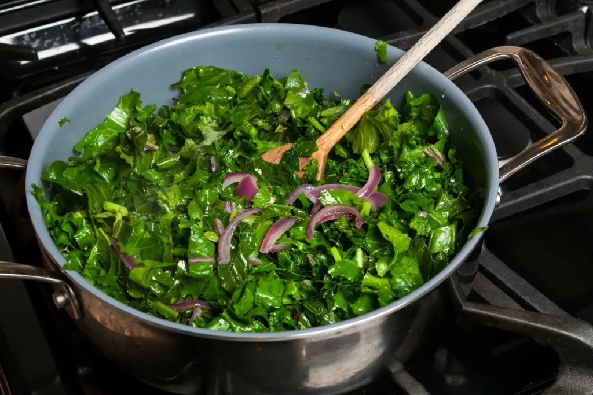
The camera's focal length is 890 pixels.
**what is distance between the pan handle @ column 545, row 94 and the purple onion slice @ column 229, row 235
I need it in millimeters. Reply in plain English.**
Best guess: 210 millimetres.

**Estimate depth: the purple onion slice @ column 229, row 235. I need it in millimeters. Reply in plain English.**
538 millimetres.

